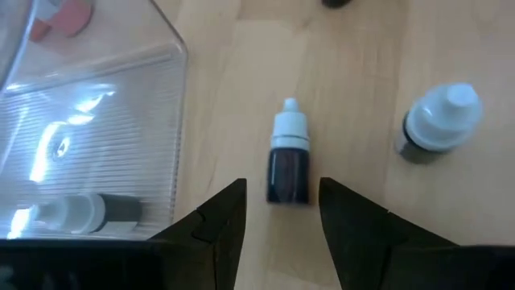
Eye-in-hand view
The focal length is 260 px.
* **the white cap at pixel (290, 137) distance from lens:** 0.11m
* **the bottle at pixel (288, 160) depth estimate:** 0.11m
